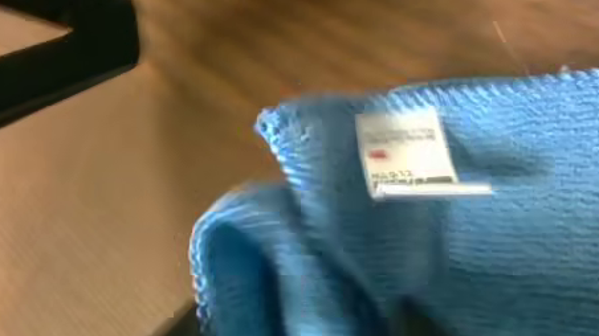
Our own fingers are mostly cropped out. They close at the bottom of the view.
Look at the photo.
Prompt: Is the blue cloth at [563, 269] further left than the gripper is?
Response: No

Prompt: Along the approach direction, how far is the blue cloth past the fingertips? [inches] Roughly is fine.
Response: 1 inch

